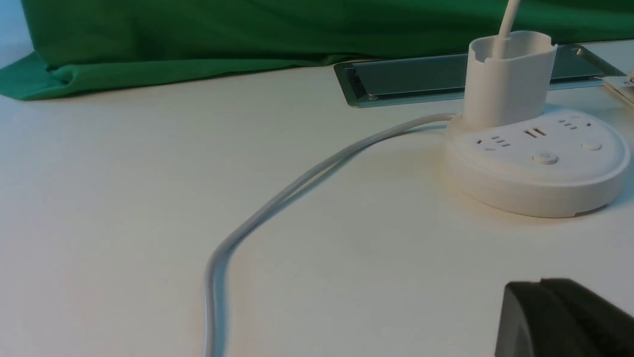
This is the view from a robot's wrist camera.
The distance between the lens and point (192,166) is 18 inches.
In camera coordinates, point (267,168) has a depth of 18 inches.
Out of point (601,329) and point (303,21), closest to the camera is point (601,329).
